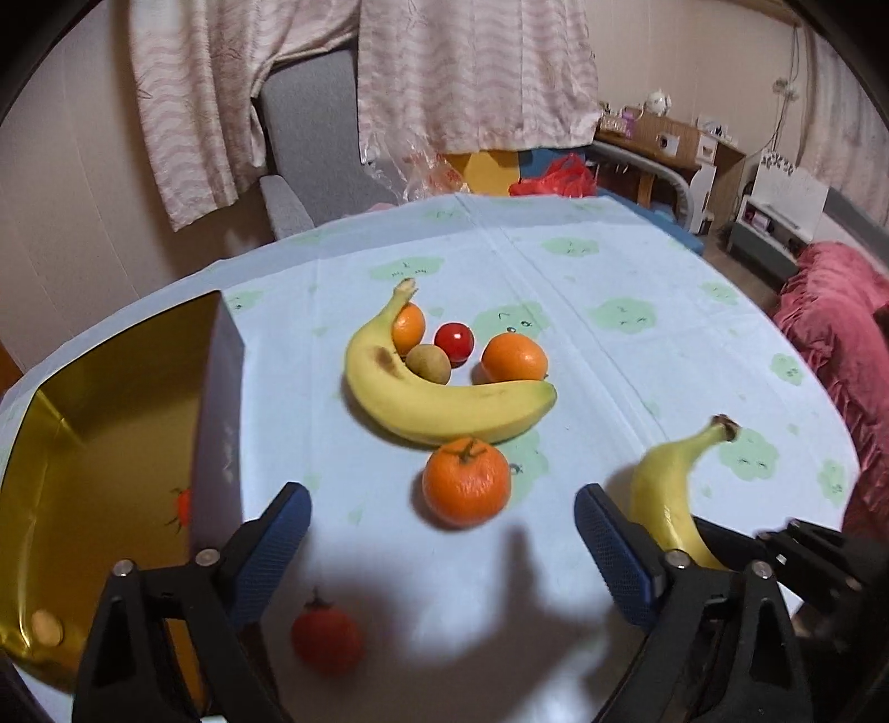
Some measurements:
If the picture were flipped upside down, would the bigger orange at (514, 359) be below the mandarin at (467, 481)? Yes.
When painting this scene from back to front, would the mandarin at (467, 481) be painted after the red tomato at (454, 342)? Yes.
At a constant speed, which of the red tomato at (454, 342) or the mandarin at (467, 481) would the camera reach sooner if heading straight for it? The mandarin.
